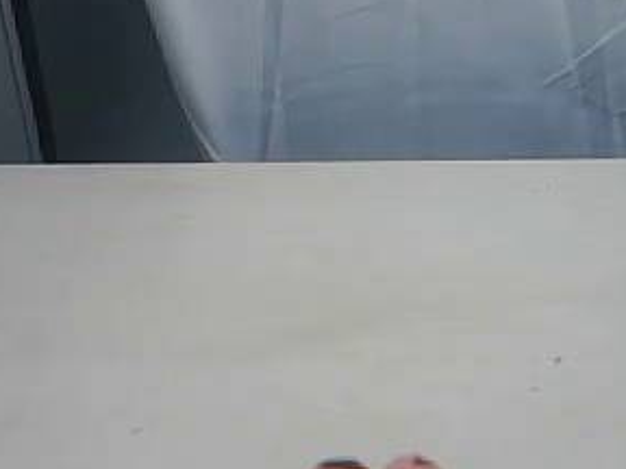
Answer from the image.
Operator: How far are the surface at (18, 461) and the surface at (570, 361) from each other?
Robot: around 24.3 cm
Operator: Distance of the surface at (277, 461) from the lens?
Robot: around 43.1 cm
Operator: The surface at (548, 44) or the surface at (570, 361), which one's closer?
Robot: the surface at (570, 361)
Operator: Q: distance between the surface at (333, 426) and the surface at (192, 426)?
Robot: around 6.0 cm
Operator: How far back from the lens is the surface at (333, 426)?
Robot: around 44.8 cm
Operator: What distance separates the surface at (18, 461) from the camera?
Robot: around 44.2 cm
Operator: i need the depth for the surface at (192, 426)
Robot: around 45.4 cm
